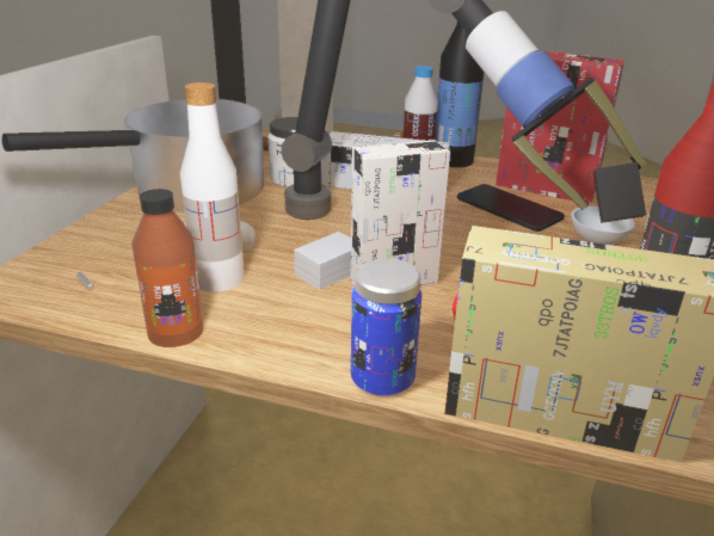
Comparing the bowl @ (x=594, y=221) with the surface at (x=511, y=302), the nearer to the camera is the surface at (x=511, y=302).
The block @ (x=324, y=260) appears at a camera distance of 718 mm.
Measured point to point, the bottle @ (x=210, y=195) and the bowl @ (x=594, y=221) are 545 mm apart.
